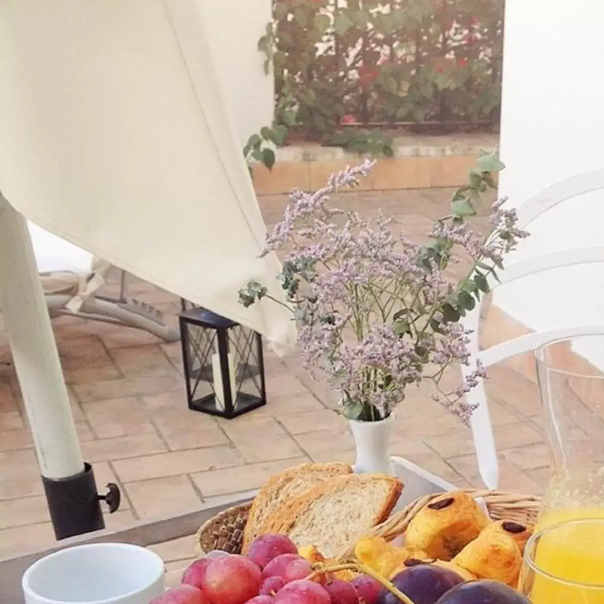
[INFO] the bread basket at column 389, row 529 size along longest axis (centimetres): 20.9
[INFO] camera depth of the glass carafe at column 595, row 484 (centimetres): 92.4
